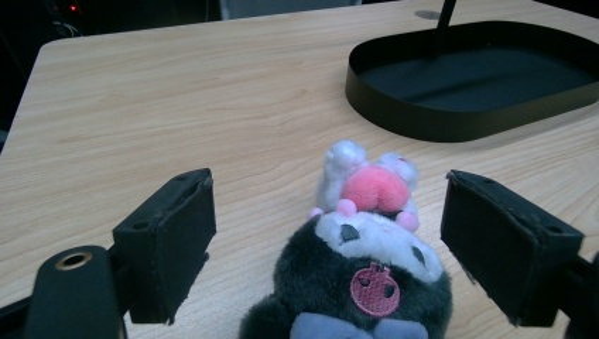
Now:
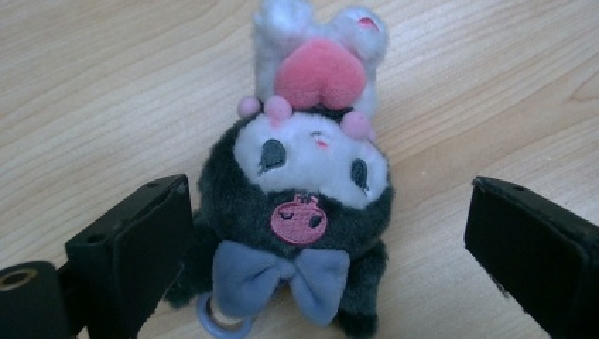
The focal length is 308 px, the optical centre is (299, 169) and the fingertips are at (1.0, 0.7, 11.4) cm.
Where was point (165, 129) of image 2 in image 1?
[229, 245]
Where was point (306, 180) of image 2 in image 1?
[379, 249]
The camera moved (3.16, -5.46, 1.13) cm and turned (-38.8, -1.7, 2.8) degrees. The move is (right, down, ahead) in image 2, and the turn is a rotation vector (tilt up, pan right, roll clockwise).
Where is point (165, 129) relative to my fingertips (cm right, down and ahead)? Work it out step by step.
Same point in image 1: (229, 245)
Lens distortion: small
With the camera's turn undone = (229, 245) rotated by (38.8, 1.7, -2.8) degrees = (233, 30)
Disparity in y = 30 - 129 = -99 px
Pixels from centre = 30 - 169 = -139 px
Depth = (focal length * move down - pixels from centre * move ahead) / disparity = (308 * (-5.46) - (-139) * 1.13) / (-99) = (-1681.68 - (-157.07)) / (-99) = -1524.61 / (-99) = 15.4 cm
Right of the camera = (x - centre x) * depth / focal length = (165 - 299) * 15.4 / 308 = -6.7 cm
Down from the camera = (y - centre y) * depth / focal length = (129 - 169) * 15.4 / 308 = -2.0 cm
From the fingertips = (right, down, depth) - fingertips = (-6.7, -2.0, 15.4) - (1.0, 0.7, 11.4) = (-7.7, -2.7, 4.0) cm
If I closed now, would that point be between the fingertips? no
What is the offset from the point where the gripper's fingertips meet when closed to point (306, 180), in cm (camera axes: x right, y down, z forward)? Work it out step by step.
Same point in image 1: (379, 249)
Lens distortion: small
With the camera's turn undone = (379, 249) rotated by (38.8, 1.7, -2.8) degrees = (393, 25)
Disparity in y = 25 - 180 = -155 px
Pixels from centre = 25 - 169 = -144 px
Depth = (focal length * move down - pixels from centre * move ahead) / disparity = (308 * (-5.46) - (-144) * 1.13) / (-155) = (-1681.68 - (-162.72)) / (-155) = -1518.96 / (-155) = 9.8 cm
Right of the camera = (x - centre x) * depth / focal length = (306 - 299) * 9.8 / 308 = 0.2 cm
Down from the camera = (y - centre y) * depth / focal length = (180 - 169) * 9.8 / 308 = 0.4 cm
From the fingertips = (right, down, depth) - fingertips = (0.2, 0.4, 9.8) - (1.0, 0.7, 11.4) = (-0.8, -0.3, -1.6) cm
If I closed now, would that point be between the fingertips? yes
